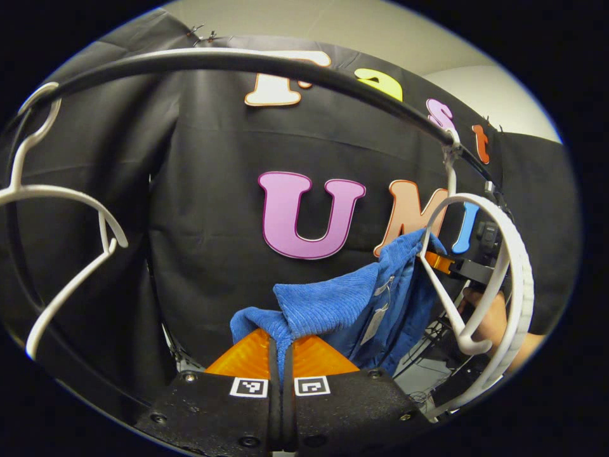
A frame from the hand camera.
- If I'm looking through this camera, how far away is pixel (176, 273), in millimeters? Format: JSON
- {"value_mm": 504}
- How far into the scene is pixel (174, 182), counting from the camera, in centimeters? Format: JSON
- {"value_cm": 45.2}
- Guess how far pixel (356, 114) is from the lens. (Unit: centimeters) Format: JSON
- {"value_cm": 54.2}
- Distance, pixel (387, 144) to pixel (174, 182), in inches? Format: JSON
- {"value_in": 25.9}
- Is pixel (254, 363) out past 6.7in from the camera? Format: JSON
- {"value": false}
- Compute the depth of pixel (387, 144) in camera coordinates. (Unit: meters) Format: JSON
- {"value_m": 0.577}
